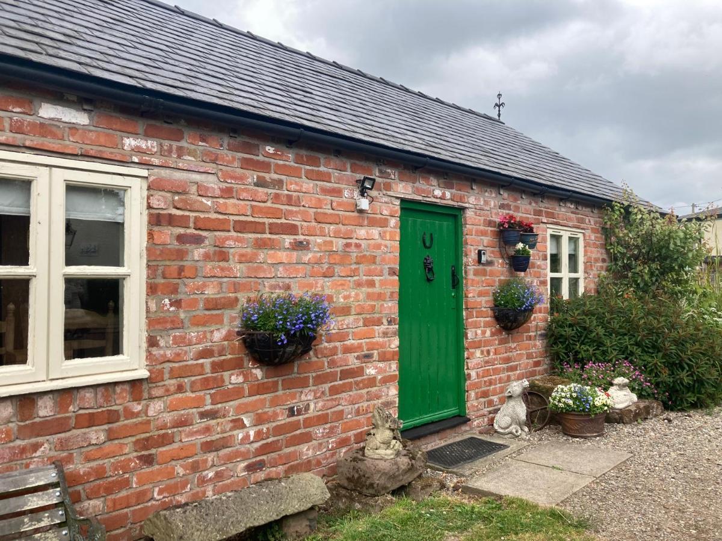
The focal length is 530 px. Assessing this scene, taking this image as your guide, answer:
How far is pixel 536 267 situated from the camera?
7266 millimetres

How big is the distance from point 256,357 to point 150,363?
0.82m

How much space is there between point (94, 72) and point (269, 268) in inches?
70.7

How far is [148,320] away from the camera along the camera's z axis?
355 cm

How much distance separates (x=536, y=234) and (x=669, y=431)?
275cm

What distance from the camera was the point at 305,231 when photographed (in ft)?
14.8

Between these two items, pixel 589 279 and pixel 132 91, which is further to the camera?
pixel 589 279

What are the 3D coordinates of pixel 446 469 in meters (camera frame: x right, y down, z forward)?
(0.78, 1.82, 4.84)

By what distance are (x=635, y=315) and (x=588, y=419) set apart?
225cm

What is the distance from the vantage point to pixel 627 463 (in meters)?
5.02

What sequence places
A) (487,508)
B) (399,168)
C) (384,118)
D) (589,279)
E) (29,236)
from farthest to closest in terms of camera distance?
(589,279) → (384,118) → (399,168) → (487,508) → (29,236)

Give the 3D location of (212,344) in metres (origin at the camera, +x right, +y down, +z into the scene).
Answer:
(-1.08, 0.54, 3.86)

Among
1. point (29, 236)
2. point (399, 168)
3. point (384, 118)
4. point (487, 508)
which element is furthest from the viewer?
point (384, 118)

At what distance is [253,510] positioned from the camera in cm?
343

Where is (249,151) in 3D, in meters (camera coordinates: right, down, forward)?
(-0.87, -0.94, 4.16)

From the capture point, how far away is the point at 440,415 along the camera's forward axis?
5.88 meters

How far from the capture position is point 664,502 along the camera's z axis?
4121 millimetres

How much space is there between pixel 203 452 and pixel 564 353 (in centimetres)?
529

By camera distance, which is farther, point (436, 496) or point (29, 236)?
point (436, 496)

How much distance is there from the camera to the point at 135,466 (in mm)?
3455

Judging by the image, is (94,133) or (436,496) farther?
(436,496)

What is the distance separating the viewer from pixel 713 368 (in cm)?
720

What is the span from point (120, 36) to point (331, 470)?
161 inches
